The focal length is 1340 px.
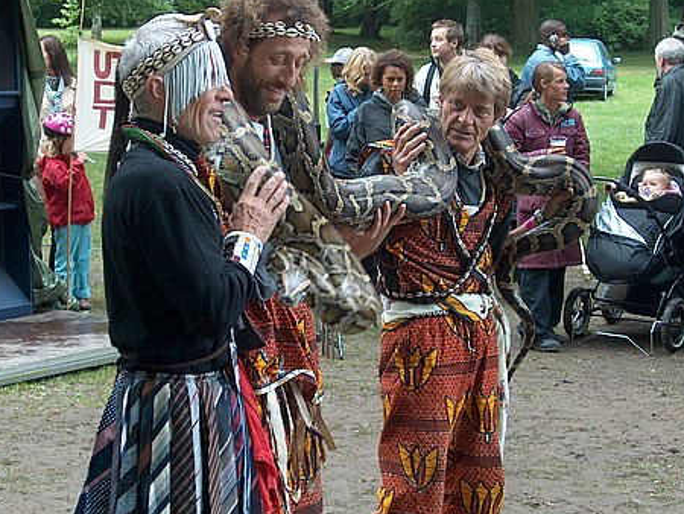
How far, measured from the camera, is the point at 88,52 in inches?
364

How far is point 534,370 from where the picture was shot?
8.76 m

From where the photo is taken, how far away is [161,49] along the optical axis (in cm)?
329

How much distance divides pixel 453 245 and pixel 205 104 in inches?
57.8

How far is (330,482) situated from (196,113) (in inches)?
132

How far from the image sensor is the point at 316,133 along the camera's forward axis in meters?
4.55

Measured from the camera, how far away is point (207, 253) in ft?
10.3

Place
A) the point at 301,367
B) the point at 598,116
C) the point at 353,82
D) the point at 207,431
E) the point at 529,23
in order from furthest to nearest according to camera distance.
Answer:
1. the point at 529,23
2. the point at 598,116
3. the point at 353,82
4. the point at 301,367
5. the point at 207,431

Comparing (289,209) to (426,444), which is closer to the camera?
(289,209)

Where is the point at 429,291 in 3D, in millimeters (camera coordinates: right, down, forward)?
(298, 117, 4560)

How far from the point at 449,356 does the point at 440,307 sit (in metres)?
0.17

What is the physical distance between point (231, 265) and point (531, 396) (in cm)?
513

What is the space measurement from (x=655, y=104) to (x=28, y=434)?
626cm

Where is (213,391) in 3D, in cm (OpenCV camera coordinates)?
(-32, 34, 335)

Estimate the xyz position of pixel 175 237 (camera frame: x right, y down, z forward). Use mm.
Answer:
(-386, -44, 3105)

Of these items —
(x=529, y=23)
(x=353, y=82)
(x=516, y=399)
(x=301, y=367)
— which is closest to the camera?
(x=301, y=367)

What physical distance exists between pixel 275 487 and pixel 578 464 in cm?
338

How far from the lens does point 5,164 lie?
384 inches

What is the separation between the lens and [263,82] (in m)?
3.90

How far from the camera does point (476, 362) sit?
4.59 meters

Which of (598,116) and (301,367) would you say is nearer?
(301,367)

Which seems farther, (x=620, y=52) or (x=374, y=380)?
(x=620, y=52)

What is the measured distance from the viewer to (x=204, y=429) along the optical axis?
10.9 ft
